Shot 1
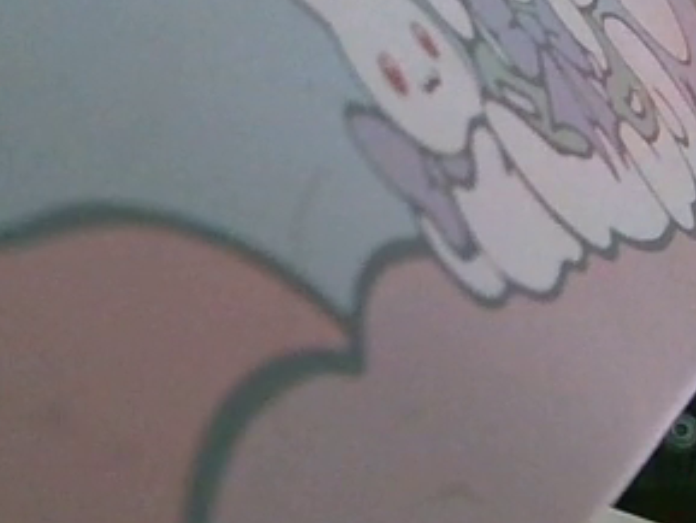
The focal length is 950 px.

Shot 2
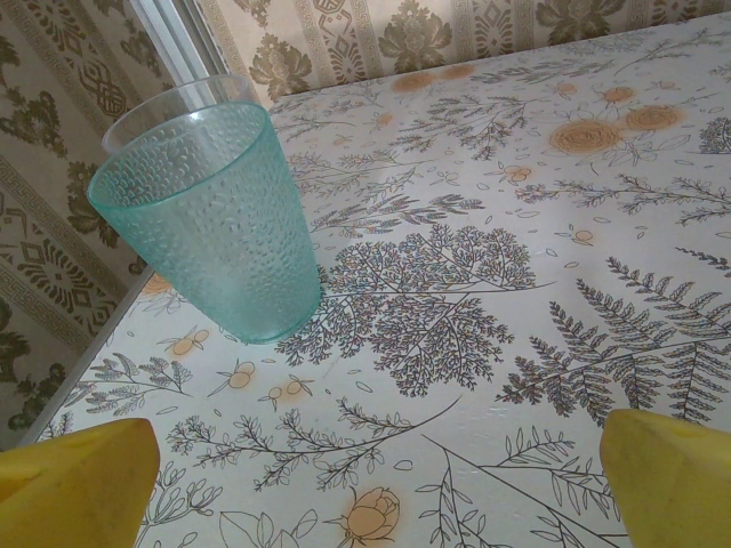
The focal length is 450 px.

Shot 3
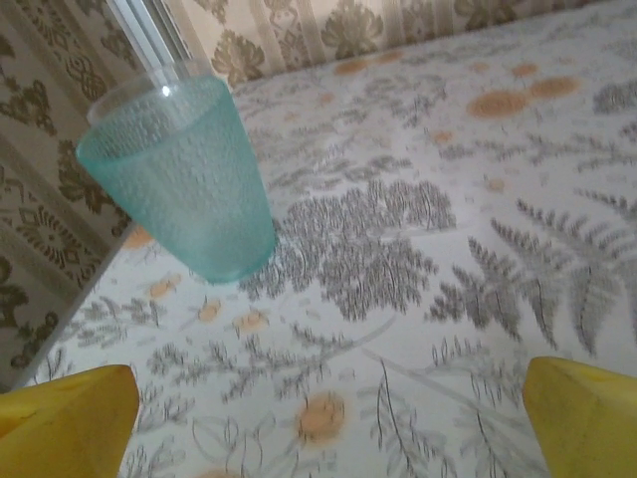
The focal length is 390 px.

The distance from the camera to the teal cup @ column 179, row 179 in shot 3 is 17.1 centimeters.
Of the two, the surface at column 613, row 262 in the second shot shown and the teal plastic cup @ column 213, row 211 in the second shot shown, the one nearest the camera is the teal plastic cup @ column 213, row 211 in the second shot shown.
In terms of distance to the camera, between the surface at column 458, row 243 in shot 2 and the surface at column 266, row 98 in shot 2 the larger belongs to the surface at column 266, row 98 in shot 2.
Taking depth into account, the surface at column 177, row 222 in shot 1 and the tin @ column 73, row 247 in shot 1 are 0.8 centimeters apart.
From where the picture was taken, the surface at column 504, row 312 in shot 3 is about 17.2 centimeters away.
